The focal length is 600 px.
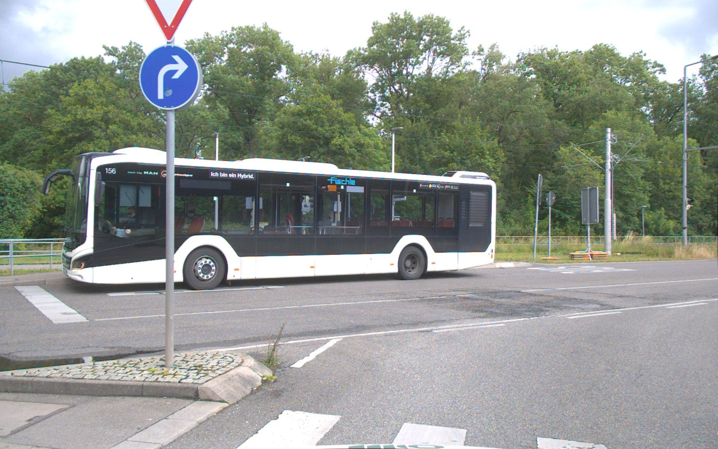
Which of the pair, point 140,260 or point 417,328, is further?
point 140,260

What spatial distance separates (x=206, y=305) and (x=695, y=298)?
34.9ft

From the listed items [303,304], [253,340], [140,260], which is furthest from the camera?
[140,260]

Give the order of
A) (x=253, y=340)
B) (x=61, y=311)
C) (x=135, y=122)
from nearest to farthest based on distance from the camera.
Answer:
(x=253, y=340)
(x=61, y=311)
(x=135, y=122)

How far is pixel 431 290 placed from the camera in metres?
14.6

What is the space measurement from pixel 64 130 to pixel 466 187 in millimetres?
45428

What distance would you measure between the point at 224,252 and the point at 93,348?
6.74 meters

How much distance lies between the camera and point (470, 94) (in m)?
67.2

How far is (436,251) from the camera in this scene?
17492 mm

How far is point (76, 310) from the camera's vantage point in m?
10.5

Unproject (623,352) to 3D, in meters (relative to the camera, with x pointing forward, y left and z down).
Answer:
(7.59, -3.26, 1.58)

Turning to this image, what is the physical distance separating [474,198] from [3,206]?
27198 millimetres

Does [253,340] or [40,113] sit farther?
[40,113]

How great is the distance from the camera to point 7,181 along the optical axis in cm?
3286

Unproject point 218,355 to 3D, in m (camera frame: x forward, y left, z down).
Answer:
(6.20, 1.50, 1.32)

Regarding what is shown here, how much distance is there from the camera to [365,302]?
1199 cm

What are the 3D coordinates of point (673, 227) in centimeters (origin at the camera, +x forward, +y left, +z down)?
(6160, -3147, 65)

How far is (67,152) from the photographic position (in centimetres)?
5278

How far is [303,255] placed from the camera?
15218mm

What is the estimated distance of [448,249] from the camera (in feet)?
58.6

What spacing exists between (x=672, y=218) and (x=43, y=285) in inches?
2533

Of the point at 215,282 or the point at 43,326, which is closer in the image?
the point at 43,326

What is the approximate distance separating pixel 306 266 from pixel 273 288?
1157 millimetres
